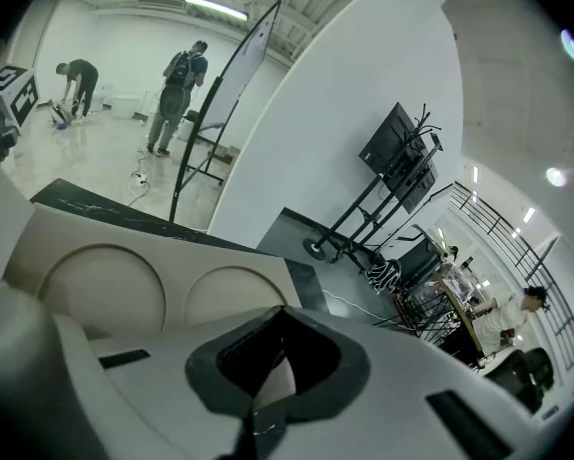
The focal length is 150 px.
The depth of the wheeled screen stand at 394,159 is 104.6 cm.
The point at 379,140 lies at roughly 112.0 cm from the camera.
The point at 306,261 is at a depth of 140.1 cm.
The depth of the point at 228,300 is 9.1 cm.
